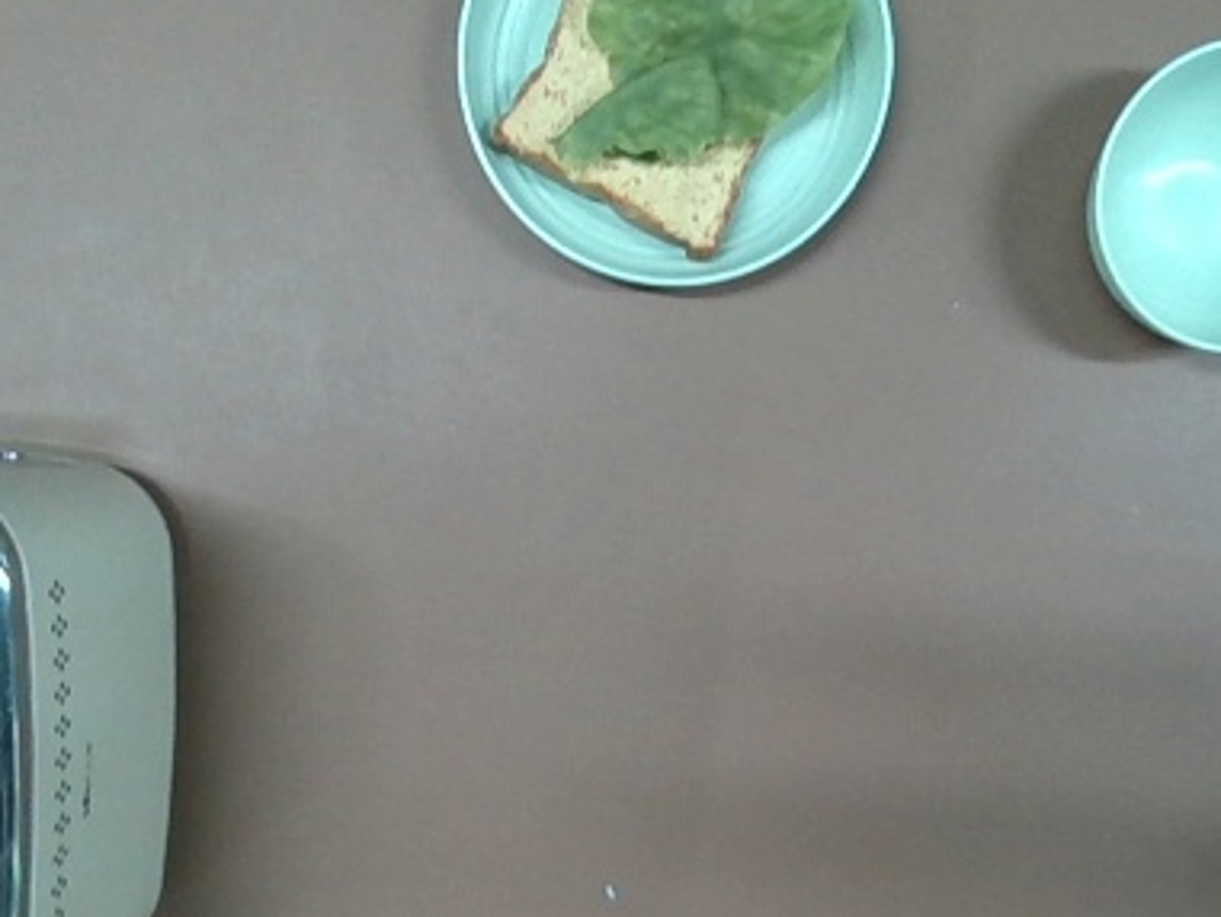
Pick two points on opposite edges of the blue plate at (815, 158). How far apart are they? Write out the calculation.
Physical span ≈ 19.9 cm
Edge pixels: (459, 75), (892, 75)
Apparent span = 892 − 459 = 433 px
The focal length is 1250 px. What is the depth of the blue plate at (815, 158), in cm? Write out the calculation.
Depth = focal length × physical span / apparent span = 1250 × 19.9 / 433 = 57.4 cm
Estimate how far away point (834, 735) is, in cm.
63.0
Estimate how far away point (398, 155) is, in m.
0.589
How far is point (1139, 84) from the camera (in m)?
0.585
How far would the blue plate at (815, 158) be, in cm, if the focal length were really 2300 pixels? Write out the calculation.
Depth = focal length × physical span / apparent span = 2300 × 19.9 / 433 = 105.7 cm
